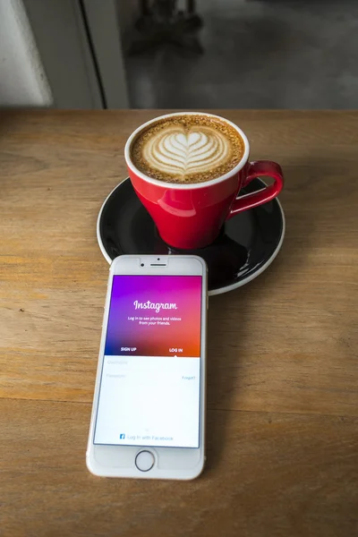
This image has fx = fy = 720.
Query: longest dimension the black saucer at (x=220, y=256)
[a] 0.135 m [b] 0.064 m [c] 0.030 m
Result: a
Query: How much jaw opening does the white iphone at (x=151, y=370) require?
[a] 0.137 m [b] 0.016 m [c] 0.033 m [d] 0.067 m
Result: d
Query: The white iphone at (x=151, y=370) — how long is it?
[a] 0.197 m [b] 0.140 m
Result: b
Query: What's the minimum gripper opening that fits around the red coffee cup at (x=201, y=200)?
[a] 0.267 m [b] 0.052 m [c] 0.155 m [d] 0.090 m
Result: d
